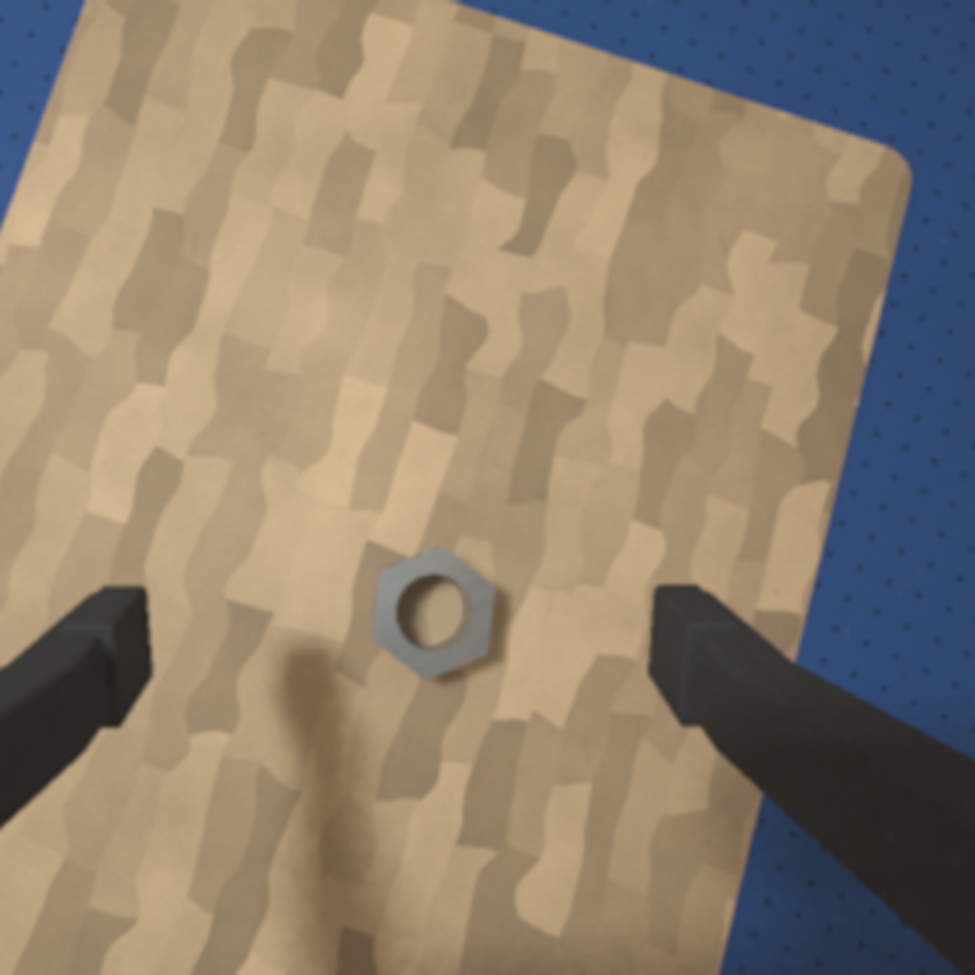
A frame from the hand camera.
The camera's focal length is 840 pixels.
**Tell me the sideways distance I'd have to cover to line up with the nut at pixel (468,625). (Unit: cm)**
It's 1.9 cm right.

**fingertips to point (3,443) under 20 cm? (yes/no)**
yes

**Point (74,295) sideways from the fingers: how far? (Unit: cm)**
Something like 9.6 cm left.

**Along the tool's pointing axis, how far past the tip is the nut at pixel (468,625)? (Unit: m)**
Estimated 0.067 m.

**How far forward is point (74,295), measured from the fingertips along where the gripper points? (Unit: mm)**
105 mm.

